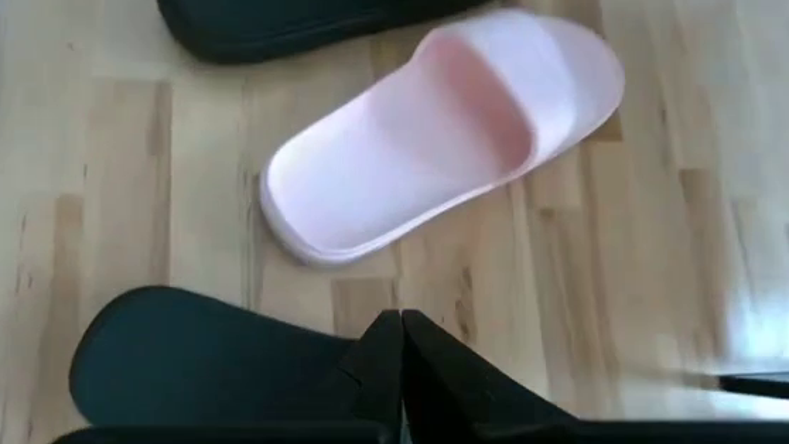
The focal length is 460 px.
[request] Which direction, right or left, gets the pink slide @ (505, 88) over to the black rubber slide @ (235, 28)?
[reply] left
[request] Check this for me: is the pink slide @ (505, 88) wider than 7 cm?
[reply] Yes.
